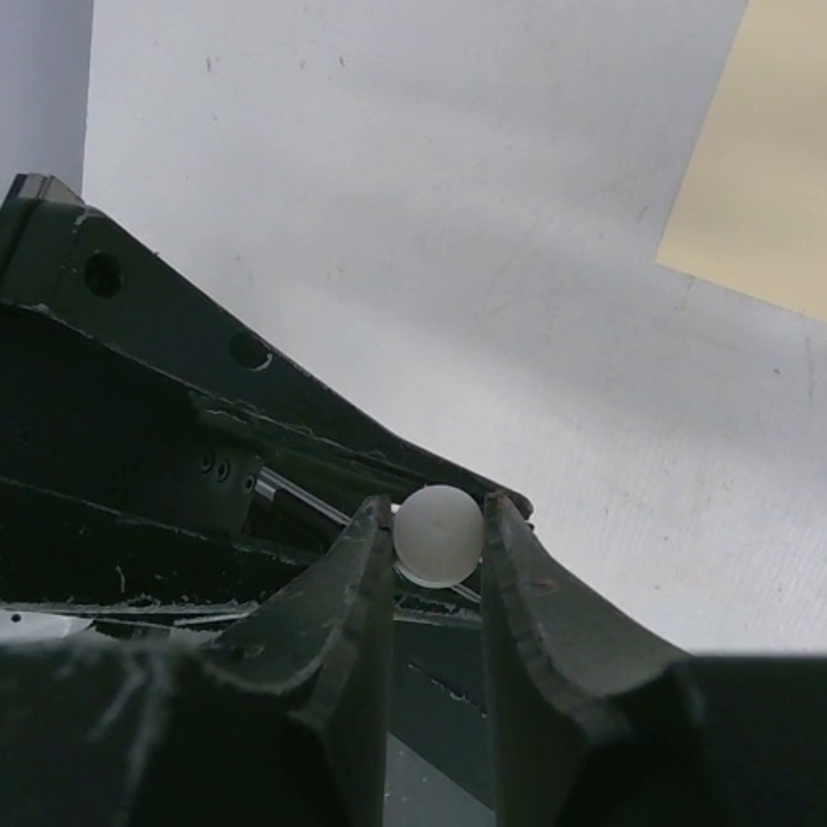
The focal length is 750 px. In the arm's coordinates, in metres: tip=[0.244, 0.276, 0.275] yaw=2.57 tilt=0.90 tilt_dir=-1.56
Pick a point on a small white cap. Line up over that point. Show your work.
Small white cap: pixel (438, 517)
Where the gripper would land: (753, 384)
Gap right in the picture ~ 0.007 m (measured parallel to the ground, though from here the point appears left of the landing spot)
Gap up in the picture ~ 0.002 m
Picture right, in the arm's axes = (cos(yaw), sin(yaw)) = (cos(2.57), sin(2.57)) = (-0.841, 0.541)
Picture up, in the arm's axes = (-sin(yaw), cos(yaw)) = (-0.541, -0.841)
Move = gap right * picture right + gap up * picture up = 0.007 * (-0.841, 0.541) + 0.002 * (-0.541, -0.841) = (-0.007, 0.002) m
Target = tip + move = (0.244, 0.276) + (-0.007, 0.002) = (0.237, 0.278) m
Distance to move = sqrt((-0.007)**2 + 0.002**2) = 0.007 m
Lined up before the move (within 0.02 m)? 0.007 < 0.02, so yes
